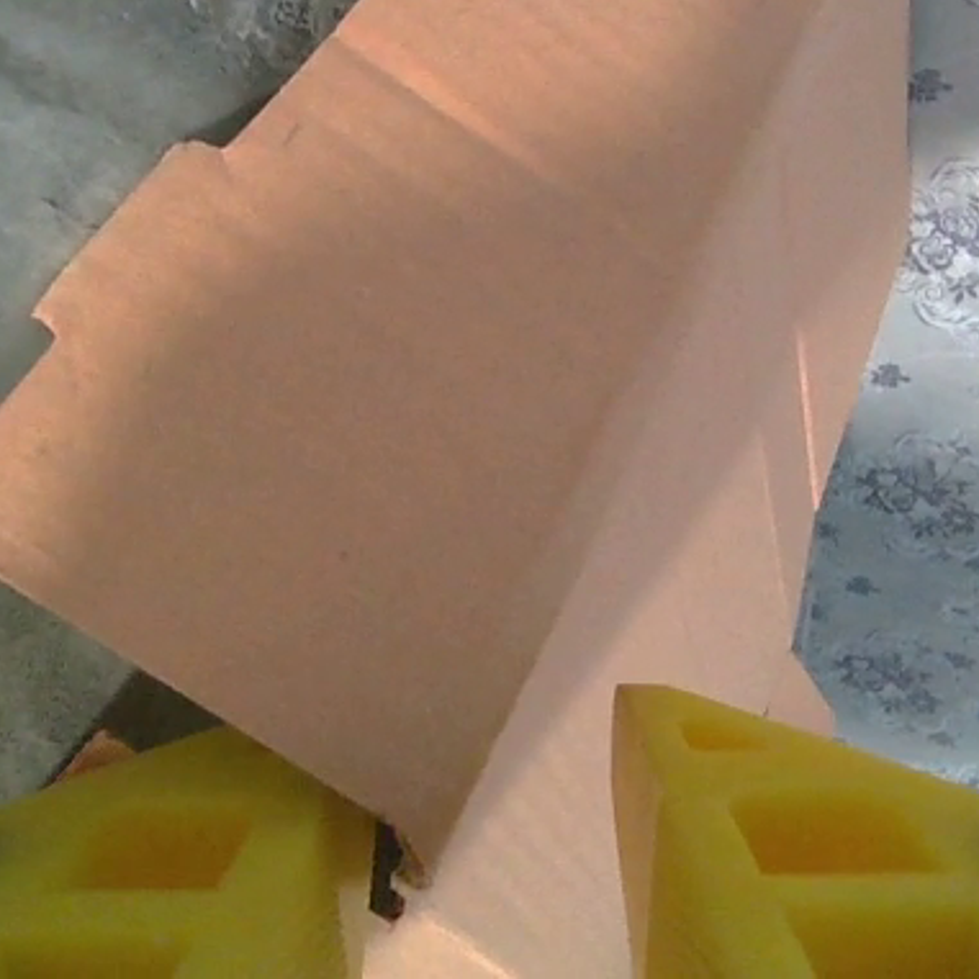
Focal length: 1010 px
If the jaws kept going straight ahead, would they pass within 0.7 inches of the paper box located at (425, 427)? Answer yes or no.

No.

